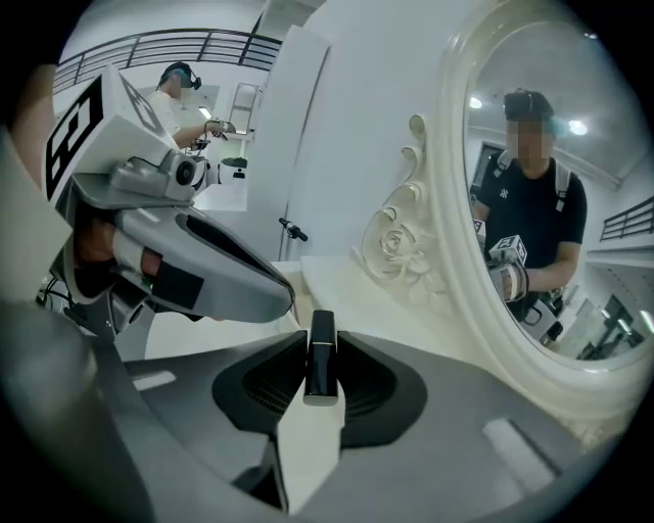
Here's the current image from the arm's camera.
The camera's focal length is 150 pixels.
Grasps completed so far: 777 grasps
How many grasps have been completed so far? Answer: So far, 777 grasps have been completed.
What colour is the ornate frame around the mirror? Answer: Creamy white
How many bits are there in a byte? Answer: Eight bits
The lipstick near (322, 352) or point (400, 196), farther from camera? Format: JSON Answer: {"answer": "point (400, 196)"}
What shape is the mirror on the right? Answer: Oval
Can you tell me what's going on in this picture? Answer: A fisheye view shows a gripper around a small black object on a white surface beside an ornate mirror, which reflects a person in a cap and dark T-shirt.
